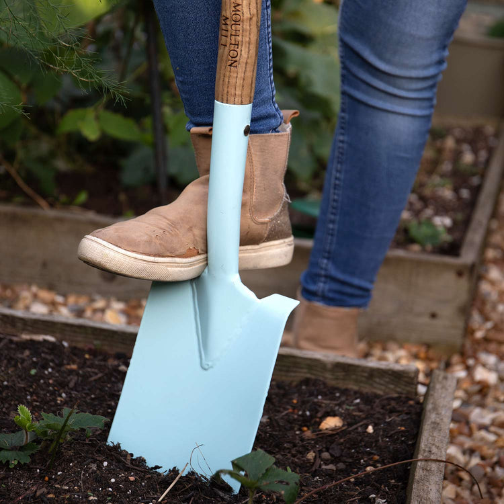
1. Which of the wooden plank edging at (347,372) and the light blue spade blade is at the greater distance from the camera?
the wooden plank edging
2. Which of the point at (399,199) and the point at (196,42) is at the greater distance from the camera?
the point at (399,199)
3. Can you tell how far the tan suede ankle boot at (186,219) is from the camera?
about 1.16 metres
4. what is distance of the boot sole at (176,265) to the camera
about 1.13 metres
5. Guess how far the point at (54,358) is from the lens.
about 1.30 metres
